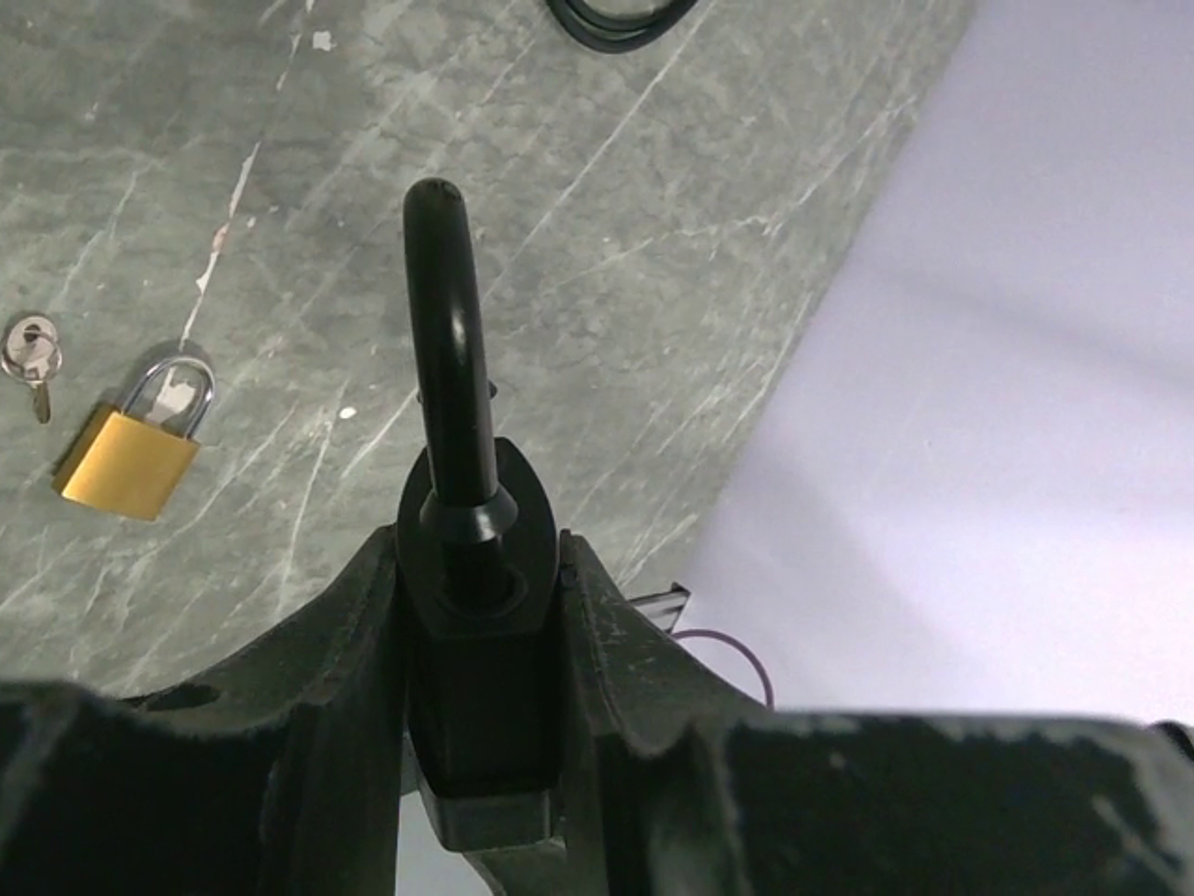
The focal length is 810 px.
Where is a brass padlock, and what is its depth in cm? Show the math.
Pixel: (129, 458)
Edges: (98, 509), (190, 355)
Size in pixels = √((190 - 98)² + (509 - 355)²) = 179 px
Physical size ≈ 5.7 cm
Depth = focal length × physical size / size in pixels = 810 × 5.7 / 179 = 25.8 cm
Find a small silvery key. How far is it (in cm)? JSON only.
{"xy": [30, 344], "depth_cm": 22.6}
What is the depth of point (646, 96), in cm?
38.9
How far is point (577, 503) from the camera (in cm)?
54.3
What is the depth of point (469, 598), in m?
0.108
